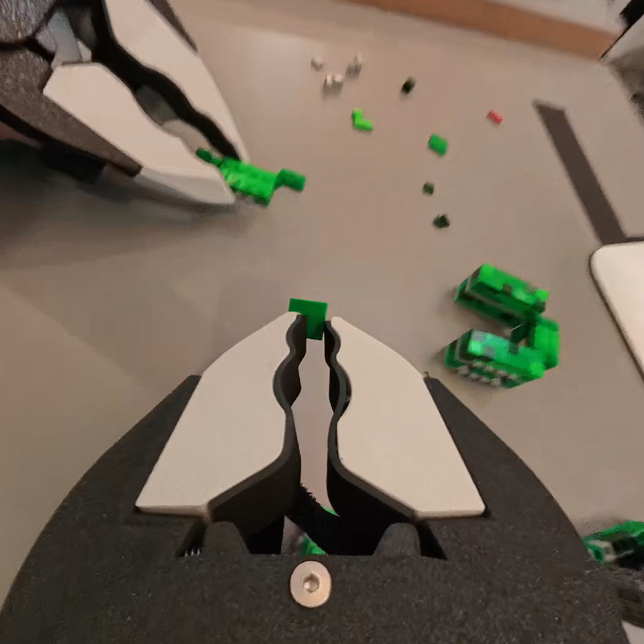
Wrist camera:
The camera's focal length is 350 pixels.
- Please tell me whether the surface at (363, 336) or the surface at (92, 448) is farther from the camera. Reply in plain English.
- Comparing the surface at (363, 336) with the surface at (92, 448), the object at greater depth is the surface at (92, 448).
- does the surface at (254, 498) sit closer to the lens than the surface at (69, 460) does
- Yes.
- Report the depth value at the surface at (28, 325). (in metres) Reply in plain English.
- The z-distance from the camera to the surface at (28, 325) is 0.171 metres.
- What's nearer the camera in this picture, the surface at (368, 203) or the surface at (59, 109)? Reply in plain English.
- Between the surface at (368, 203) and the surface at (59, 109), the one that comes first in depth is the surface at (59, 109).
